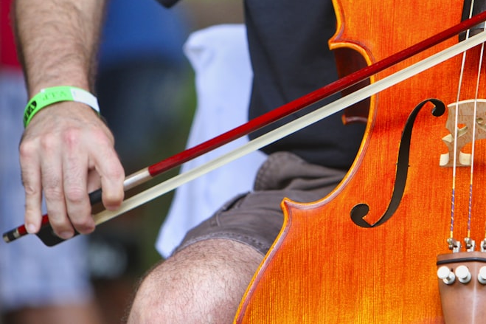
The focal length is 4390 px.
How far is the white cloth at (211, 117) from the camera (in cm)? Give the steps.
Opposite edges: (198, 29), (166, 258)
Actual size ≈ 23.4 cm
Size in the image = √((198 − 166)² + (258 − 29)²) = 231 px
Distance from the camera = focal length × actual size / size in the image = 4390 × 23.4 / 231 = 444.7 cm
